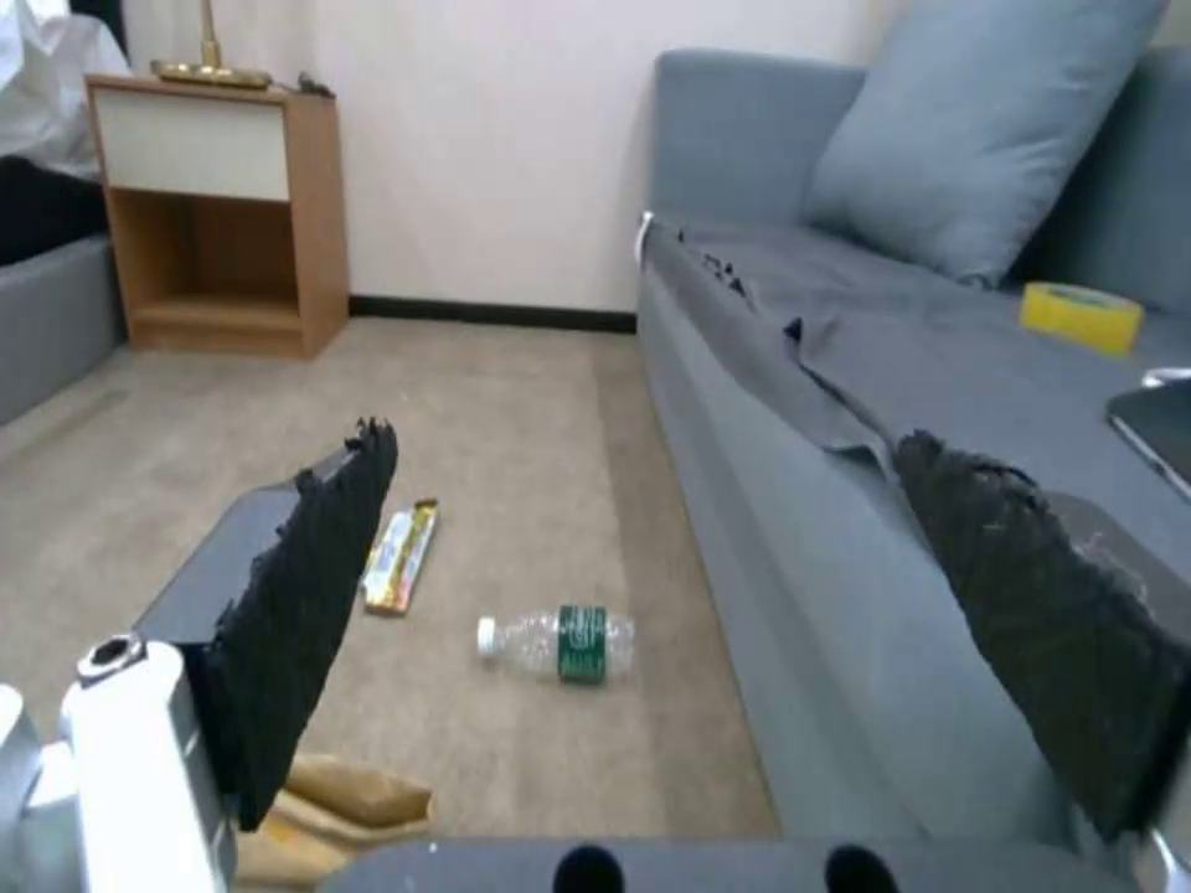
- How long is the bottle please? I need it in centimetres.
= 18.5
- Estimate the camera's range to the bottle. I need it in centimetres.
= 67.4
